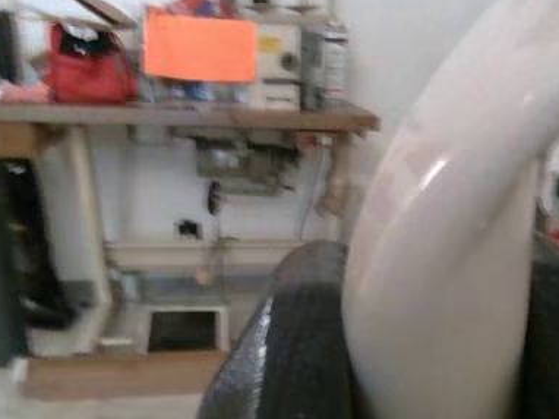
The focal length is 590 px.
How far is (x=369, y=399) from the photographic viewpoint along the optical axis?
0.213 feet

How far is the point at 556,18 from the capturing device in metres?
0.090

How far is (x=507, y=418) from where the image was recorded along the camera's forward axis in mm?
64

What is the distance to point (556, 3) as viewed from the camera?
3.60 inches

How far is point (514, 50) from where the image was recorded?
0.093 metres

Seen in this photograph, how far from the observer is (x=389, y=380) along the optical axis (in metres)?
0.063

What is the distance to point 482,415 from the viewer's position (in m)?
0.063

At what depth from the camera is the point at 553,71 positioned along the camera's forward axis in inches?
3.49

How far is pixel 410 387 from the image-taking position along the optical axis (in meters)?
0.062
